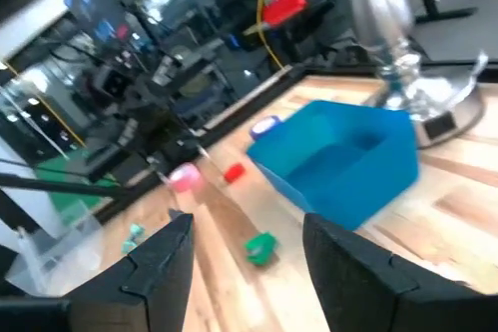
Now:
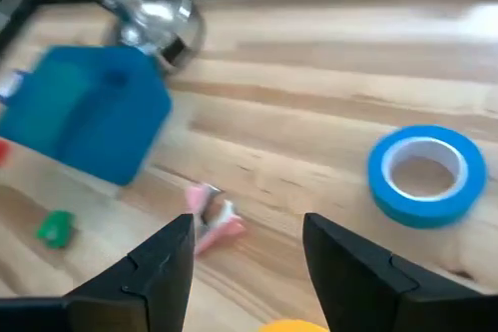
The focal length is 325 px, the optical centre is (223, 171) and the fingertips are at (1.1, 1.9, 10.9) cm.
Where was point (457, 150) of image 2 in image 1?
out of view
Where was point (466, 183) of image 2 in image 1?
out of view
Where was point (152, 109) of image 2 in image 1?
[397, 173]
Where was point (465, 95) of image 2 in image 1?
out of view
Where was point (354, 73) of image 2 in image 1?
out of view
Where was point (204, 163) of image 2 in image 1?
[442, 246]
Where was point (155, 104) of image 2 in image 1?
[402, 169]
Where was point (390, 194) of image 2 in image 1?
out of view
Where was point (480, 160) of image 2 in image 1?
out of view
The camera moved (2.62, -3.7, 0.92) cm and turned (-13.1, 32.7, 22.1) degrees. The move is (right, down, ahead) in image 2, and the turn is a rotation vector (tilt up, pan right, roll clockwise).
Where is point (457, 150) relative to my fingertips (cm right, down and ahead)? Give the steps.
Match in image 1: out of view, so can't triangulate
Depth ≈ 19.3 cm
Right of the camera ≈ 14.1 cm
Down from the camera ≈ -1.3 cm
From the fingertips = (right, down, depth) − fingertips = (14.1, -1.3, 19.3) − (1.1, 1.9, 10.9) = (13.0, -3.2, 8.4) cm
Between the fingers? no
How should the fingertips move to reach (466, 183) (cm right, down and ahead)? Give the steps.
Match in image 1: out of view, so can't triangulate
Depth ≈ 18.4 cm
Right of the camera ≈ 14.0 cm
Down from the camera ≈ 0.7 cm
From the fingertips = (right, down, depth) − fingertips = (14.0, 0.7, 18.4) − (1.1, 1.9, 10.9) = (12.9, -1.2, 7.5) cm
Between the fingers? no
